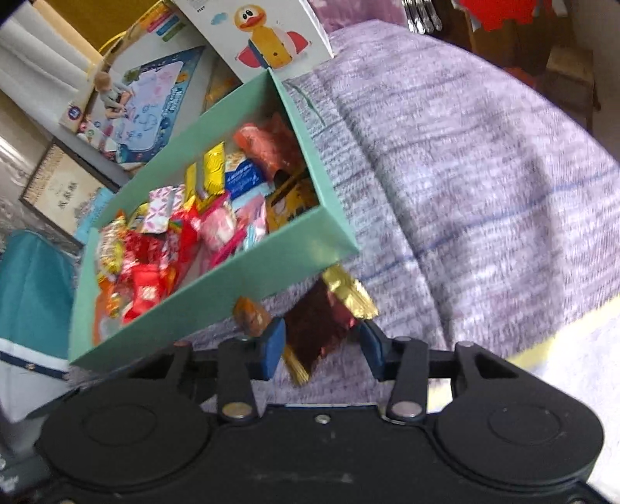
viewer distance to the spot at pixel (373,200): 20.6 cm
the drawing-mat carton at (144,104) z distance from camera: 38.0 cm
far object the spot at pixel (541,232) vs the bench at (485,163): the bench at (485,163)
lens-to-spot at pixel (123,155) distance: 44.1 cm
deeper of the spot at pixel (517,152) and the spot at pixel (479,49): the spot at pixel (479,49)
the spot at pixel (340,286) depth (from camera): 18.2 cm
